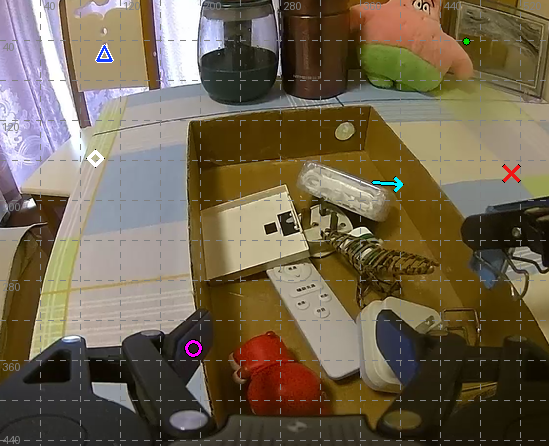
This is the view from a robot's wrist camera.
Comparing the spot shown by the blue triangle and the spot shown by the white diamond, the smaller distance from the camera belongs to the spot shown by the white diamond.
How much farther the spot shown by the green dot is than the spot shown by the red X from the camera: 6.4 inches.
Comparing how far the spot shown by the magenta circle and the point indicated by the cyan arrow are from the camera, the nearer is the spot shown by the magenta circle.
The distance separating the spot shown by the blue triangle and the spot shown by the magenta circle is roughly 47.7 inches.
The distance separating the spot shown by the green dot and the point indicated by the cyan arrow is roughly 17.0 inches.
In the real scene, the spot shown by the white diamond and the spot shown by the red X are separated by 21.6 inches, point to point.
